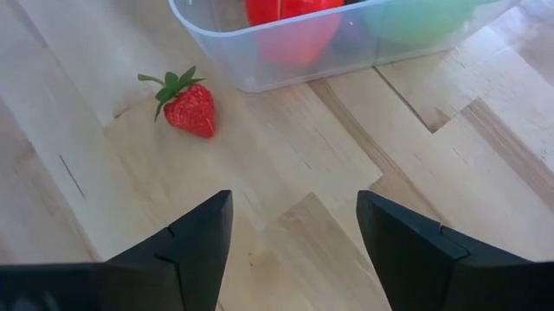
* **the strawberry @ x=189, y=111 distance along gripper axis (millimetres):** 71
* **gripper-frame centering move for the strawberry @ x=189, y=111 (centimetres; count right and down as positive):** (-6.2, -2.1)
